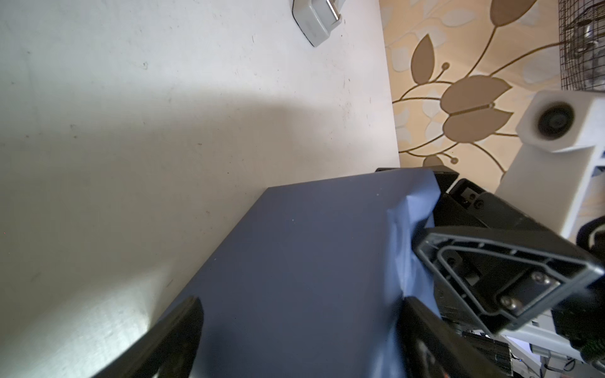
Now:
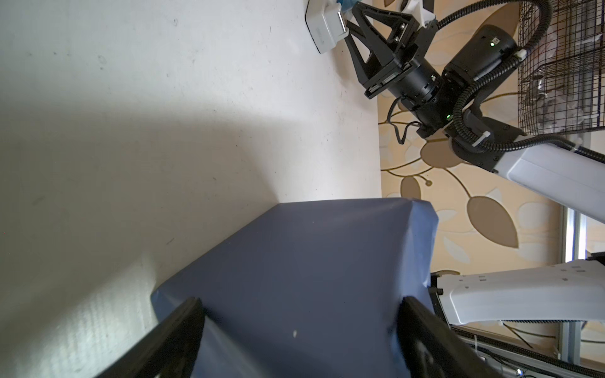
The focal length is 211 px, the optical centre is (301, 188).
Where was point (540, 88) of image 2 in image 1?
[588, 36]
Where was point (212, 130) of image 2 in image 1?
[199, 164]
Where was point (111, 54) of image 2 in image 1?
[82, 119]
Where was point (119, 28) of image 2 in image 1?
[86, 91]
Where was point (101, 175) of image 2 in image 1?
[91, 238]
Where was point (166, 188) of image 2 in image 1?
[158, 233]
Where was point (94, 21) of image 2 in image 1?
[60, 92]
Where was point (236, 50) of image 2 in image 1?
[215, 74]
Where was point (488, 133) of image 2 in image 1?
moved
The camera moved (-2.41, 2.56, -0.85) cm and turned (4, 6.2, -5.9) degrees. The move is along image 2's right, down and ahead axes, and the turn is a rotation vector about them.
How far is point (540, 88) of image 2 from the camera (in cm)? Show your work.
Same point in image 1: (588, 36)
Lens distortion: small, but non-square pixels can throw off triangulation
Depth by eye ~ 41.0 cm
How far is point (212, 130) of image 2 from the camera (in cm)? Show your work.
Same point in image 1: (199, 164)
Lens distortion: small
Corrected for the turn = (199, 164) rotated by (-4, -6.2, 5.9) degrees = (173, 166)
Disparity in x = 173 - 212 = -39 px
Pixels from centre = 173 - 301 = -128 px
Depth = (focal length * move right - pixels from centre * move ahead) / disparity = (211 * (-2.41) - (-128) * (-0.85)) / (-39) = (-508.51 - 108.8) / (-39) = -617.31 / (-39) = 15.8 cm
